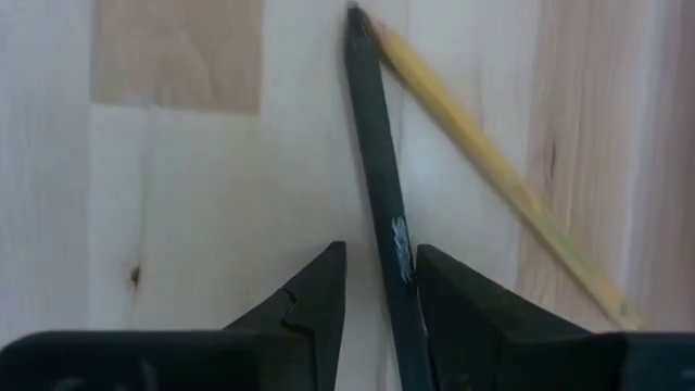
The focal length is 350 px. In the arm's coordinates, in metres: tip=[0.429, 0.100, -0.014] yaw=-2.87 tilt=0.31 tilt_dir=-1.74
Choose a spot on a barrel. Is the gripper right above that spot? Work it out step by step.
Barrel: pixel (374, 141)
Spot straight below the gripper: (382, 258)
Offset right in the image ≈ -0.005 m
Offset up in the image ≈ 0.036 m
Image right, in the arm's axes = (cos(yaw), sin(yaw)) = (cos(-2.87), sin(-2.87)) = (-0.963, -0.268)
Image up, in the arm's axes = (-sin(yaw), cos(yaw)) = (0.268, -0.963)
Move = offset right × image right + offset up × image up = -0.005 × (-0.963, -0.268) + 0.036 × (0.268, -0.963) = (0.014, -0.033) m
Target = tip + move = (0.429, 0.100) + (0.014, -0.033) = (0.443, 0.067) m
Length of the move = √(0.014² + (-0.033)²) = 0.036 m
Lined up (within 0.02 m)? 0.036 ≥ 0.02, so no
